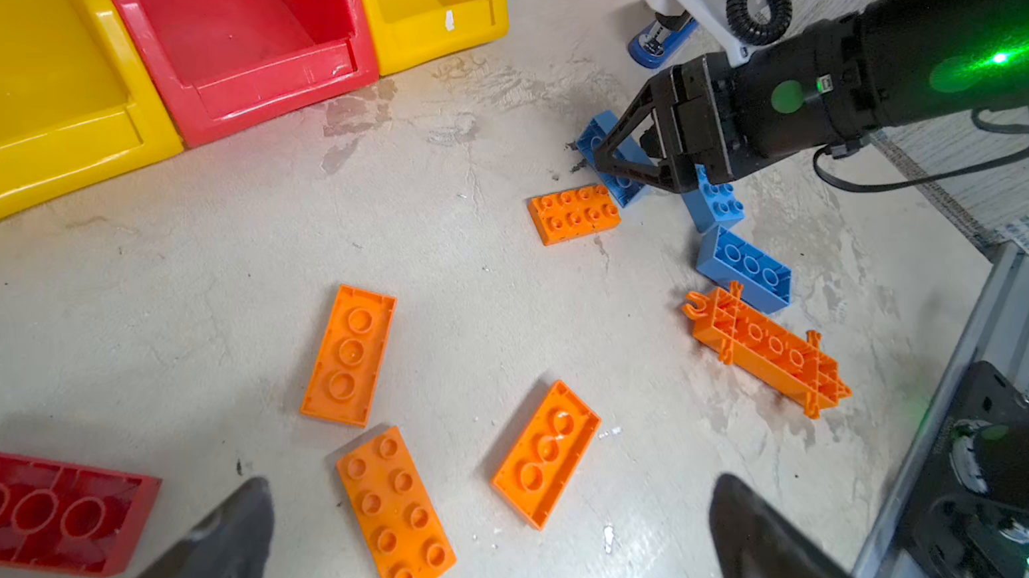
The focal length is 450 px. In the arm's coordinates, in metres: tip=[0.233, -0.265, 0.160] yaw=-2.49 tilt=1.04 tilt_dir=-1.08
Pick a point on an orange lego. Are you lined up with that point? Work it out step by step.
Orange lego: at (535, 473)
Going straight down, the gripper lands at: (407, 515)
Error right in the picture ≈ 0.065 m
Error up in the picture ≈ 0.018 m
Picture right, in the arm's axes = (cos(yaw), sin(yaw)) = (cos(-2.49), sin(-2.49)) = (-0.795, -0.606)
Picture up, in the arm's axes = (-sin(yaw), cos(yaw)) = (0.606, -0.795)
Move = error right × picture right + error up × picture up = 0.065 × (-0.795, -0.606) + 0.018 × (0.606, -0.795) = (-0.041, -0.054) m
New position = tip + move = (0.233, -0.265) + (-0.041, -0.054) = (0.192, -0.319) m
Length of the move = √((-0.041)² + (-0.054)²) = 0.068 m
Lined up (within 0.02 m)? 0.068 ≥ 0.02, so no
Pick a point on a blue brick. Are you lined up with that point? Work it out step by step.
Blue brick: at (730, 260)
Going straight down, the gripper lands at: (407, 515)
Error right in the picture ≈ 0.218 m
Error up in the picture ≈ 0.148 m
Picture right, in the arm's axes = (cos(yaw), sin(yaw)) = (cos(-2.49), sin(-2.49)) = (-0.795, -0.606)
Picture up, in the arm's axes = (-sin(yaw), cos(yaw)) = (0.606, -0.795)
Move = error right × picture right + error up × picture up = 0.218 × (-0.795, -0.606) + 0.148 × (0.606, -0.795) = (-0.084, -0.250) m
New position = tip + move = (0.233, -0.265) + (-0.084, -0.250) = (0.149, -0.515) m
Length of the move = √((-0.084)² + (-0.250)²) = 0.264 m
Lined up (within 0.02 m)? 0.264 ≥ 0.02, so no
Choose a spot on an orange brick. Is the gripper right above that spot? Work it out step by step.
Orange brick: at (353, 345)
Going straight down, the gripper lands at: (407, 515)
Error right in the picture ≈ -0.035 m
Error up in the picture ≈ 0.073 m
Picture right, in the arm's axes = (cos(yaw), sin(yaw)) = (cos(-2.49), sin(-2.49)) = (-0.795, -0.606)
Picture up, in the arm's axes = (-sin(yaw), cos(yaw)) = (0.606, -0.795)
Move = error right × picture right + error up × picture up = -0.035 × (-0.795, -0.606) + 0.073 × (0.606, -0.795) = (0.072, -0.037) m
New position = tip + move = (0.233, -0.265) + (0.072, -0.037) = (0.305, -0.302) m
Length of the move = √(0.072² + (-0.037)²) = 0.081 m
Lined up (within 0.02 m)? 0.081 ≥ 0.02, so no
